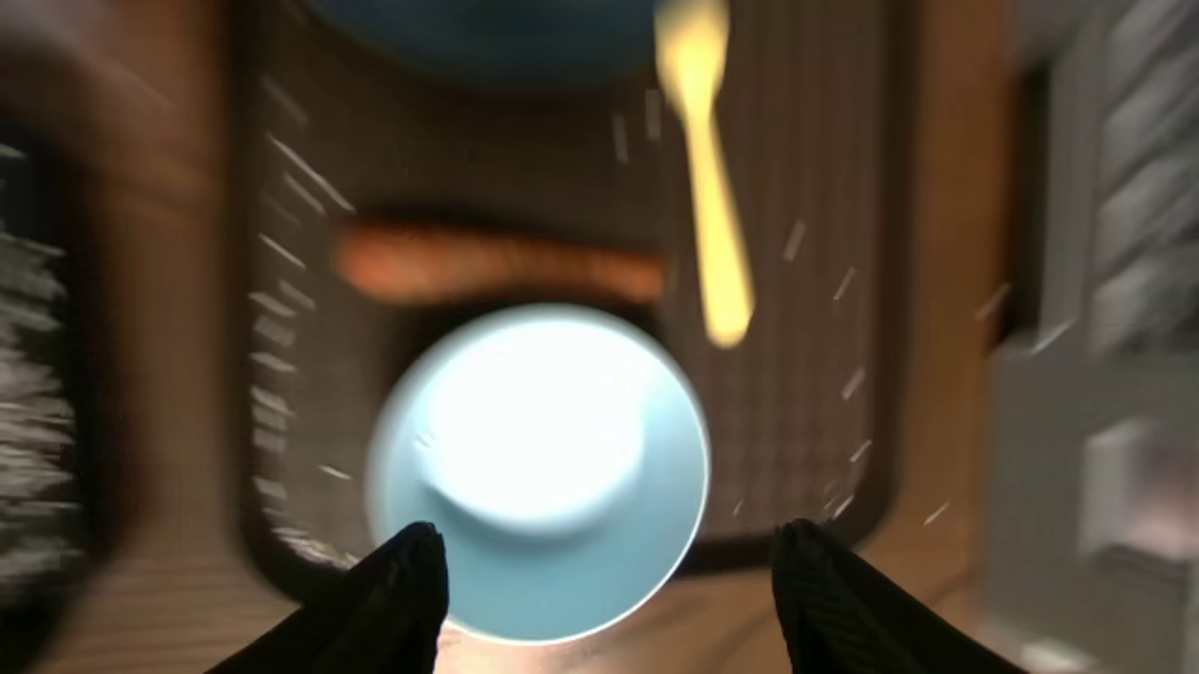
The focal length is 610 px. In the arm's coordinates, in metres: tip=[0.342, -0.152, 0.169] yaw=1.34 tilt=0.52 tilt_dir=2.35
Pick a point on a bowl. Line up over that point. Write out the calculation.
Bowl: at (538, 452)
Where the gripper would land: (486, 412)
Error right in the image: about 0.022 m
Error up in the image: about -0.019 m
Image right, in the arm's axes = (cos(yaw), sin(yaw)) = (cos(1.34), sin(1.34)) = (0.229, 0.973)
Image up, in the arm's axes = (-sin(yaw), cos(yaw)) = (-0.973, 0.229)
Move = error right * image right + error up * image up = 0.022 * (0.229, 0.973) + (-0.019) * (-0.973, 0.229) = (0.024, 0.017) m
Target = tip + move = (0.342, -0.152) + (0.024, 0.017) = (0.366, -0.135) m
Distance to move = sqrt(0.024^2 + 0.017^2) = 0.029 m
Lined up before the move (within 0.02 m)? 0.029 >= 0.02, so no
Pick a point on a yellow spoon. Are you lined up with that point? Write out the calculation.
Yellow spoon: at (684, 34)
Where the gripper would land: (486, 412)
Error right in the image: about 0.083 m
Error up in the image: about 0.162 m
Image right, in the arm's axes = (cos(yaw), sin(yaw)) = (cos(1.34), sin(1.34)) = (0.229, 0.973)
Image up, in the arm's axes = (-sin(yaw), cos(yaw)) = (-0.973, 0.229)
Move = error right * image right + error up * image up = 0.083 * (0.229, 0.973) + 0.162 * (-0.973, 0.229) = (-0.139, 0.118) m
Target = tip + move = (0.342, -0.152) + (-0.139, 0.118) = (0.203, -0.034) m
Distance to move = sqrt((-0.139)^2 + 0.118^2) = 0.182 m
Lined up (within 0.02 m)? 0.182 >= 0.02, so no
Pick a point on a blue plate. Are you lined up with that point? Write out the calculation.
Blue plate: at (544, 586)
Where the gripper would land: (486, 412)
Error right in the image: about 0.022 m
Error up in the image: about -0.071 m
Image right, in the arm's axes = (cos(yaw), sin(yaw)) = (cos(1.34), sin(1.34)) = (0.229, 0.973)
Image up, in the arm's axes = (-sin(yaw), cos(yaw)) = (-0.973, 0.229)
Move = error right * image right + error up * image up = 0.022 * (0.229, 0.973) + (-0.071) * (-0.973, 0.229) = (0.074, 0.005) m
Target = tip + move = (0.342, -0.152) + (0.074, 0.005) = (0.416, -0.147) m
Distance to move = sqrt(0.074^2 + 0.005^2) = 0.074 m
Lined up (within 0.02 m)? 0.074 >= 0.02, so no
